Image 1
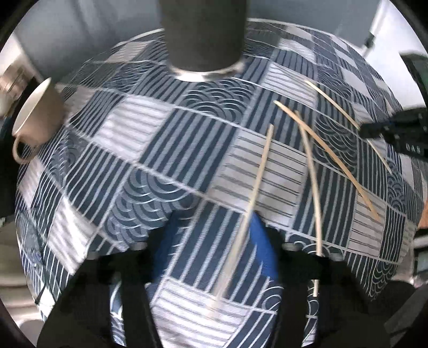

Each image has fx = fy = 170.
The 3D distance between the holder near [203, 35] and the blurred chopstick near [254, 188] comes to 0.160 m.
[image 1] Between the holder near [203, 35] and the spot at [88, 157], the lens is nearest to the holder near [203, 35].
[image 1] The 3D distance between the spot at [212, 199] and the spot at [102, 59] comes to 0.358 m.
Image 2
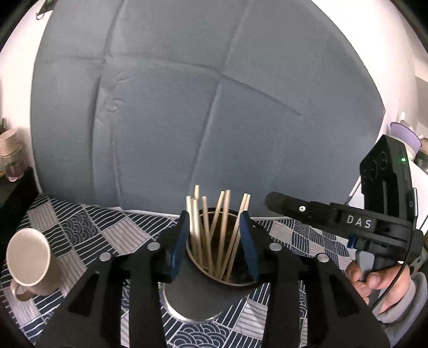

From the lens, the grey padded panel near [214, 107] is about 0.261 m away.
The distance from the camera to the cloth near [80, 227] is 0.237 m.
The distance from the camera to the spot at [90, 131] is 0.224 m.
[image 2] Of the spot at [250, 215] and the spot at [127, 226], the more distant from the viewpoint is the spot at [250, 215].
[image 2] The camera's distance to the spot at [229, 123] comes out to 0.283 m.
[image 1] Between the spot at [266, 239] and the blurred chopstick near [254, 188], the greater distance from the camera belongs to the blurred chopstick near [254, 188].
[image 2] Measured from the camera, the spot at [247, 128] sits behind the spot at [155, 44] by 0.116 m.
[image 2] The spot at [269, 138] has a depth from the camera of 0.321 m.
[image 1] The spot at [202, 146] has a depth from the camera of 0.147 m.
